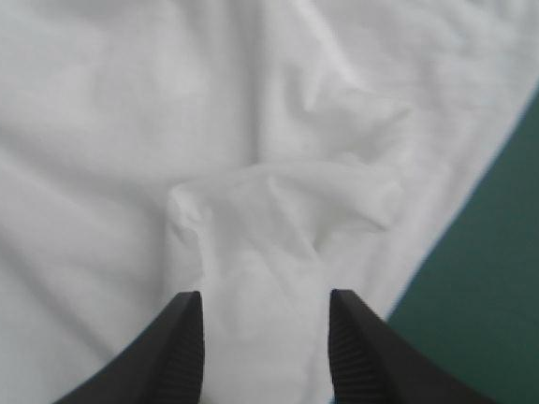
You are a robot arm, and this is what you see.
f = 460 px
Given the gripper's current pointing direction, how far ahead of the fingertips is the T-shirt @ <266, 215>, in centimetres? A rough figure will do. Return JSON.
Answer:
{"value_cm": 8}
